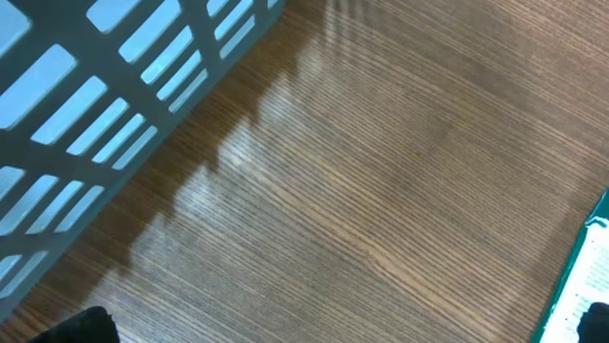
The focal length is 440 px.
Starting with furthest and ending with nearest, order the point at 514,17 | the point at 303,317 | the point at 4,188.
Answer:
the point at 514,17
the point at 303,317
the point at 4,188

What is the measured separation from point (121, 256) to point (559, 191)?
0.857ft

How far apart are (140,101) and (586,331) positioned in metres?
0.17

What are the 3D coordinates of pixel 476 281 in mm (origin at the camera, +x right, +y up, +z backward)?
(101, -64, -249)

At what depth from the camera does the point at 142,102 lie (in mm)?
186

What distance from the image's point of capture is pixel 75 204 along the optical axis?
0.669 ft

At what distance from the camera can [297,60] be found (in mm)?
278

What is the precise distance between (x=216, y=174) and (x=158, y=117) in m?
0.06

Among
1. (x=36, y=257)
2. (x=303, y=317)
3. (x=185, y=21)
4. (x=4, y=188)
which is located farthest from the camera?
(x=303, y=317)

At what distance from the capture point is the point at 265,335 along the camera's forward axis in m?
0.25

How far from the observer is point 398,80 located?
27.4cm

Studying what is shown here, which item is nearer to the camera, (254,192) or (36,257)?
(36,257)

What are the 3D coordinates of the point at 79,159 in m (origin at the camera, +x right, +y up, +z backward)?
(-0.085, 0.004, -0.177)

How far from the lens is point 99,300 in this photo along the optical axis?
0.25 m

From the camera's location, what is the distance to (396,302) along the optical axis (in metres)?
0.25

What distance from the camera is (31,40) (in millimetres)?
112

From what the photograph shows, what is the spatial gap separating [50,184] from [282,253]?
12.0 cm

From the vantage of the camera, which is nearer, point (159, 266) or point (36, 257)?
point (36, 257)

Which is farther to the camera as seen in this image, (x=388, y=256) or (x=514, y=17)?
(x=514, y=17)

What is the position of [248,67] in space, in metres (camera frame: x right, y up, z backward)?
(-0.034, 0.064, -0.277)

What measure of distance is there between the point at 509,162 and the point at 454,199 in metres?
0.04

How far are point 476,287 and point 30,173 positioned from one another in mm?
222

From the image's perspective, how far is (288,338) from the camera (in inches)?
9.68
